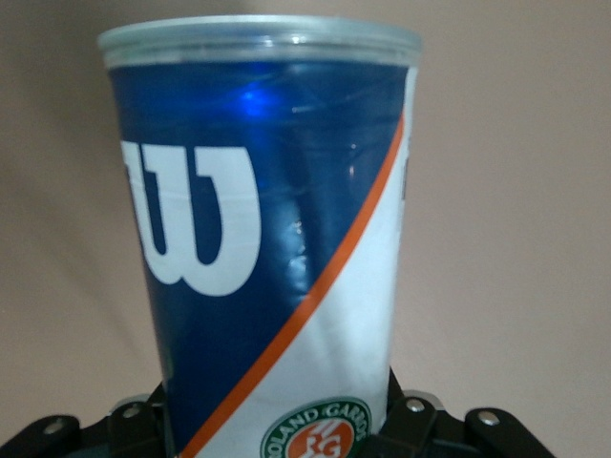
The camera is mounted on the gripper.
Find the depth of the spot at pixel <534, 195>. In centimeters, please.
Somewhere near 27.1 cm.
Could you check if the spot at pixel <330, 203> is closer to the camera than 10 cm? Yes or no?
yes
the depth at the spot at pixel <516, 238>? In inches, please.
It's 11.1 in away.
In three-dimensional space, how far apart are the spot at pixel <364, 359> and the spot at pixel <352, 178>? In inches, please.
Just about 1.8 in.
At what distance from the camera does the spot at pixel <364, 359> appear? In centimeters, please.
9.4 cm.
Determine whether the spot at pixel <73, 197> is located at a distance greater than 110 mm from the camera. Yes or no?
yes
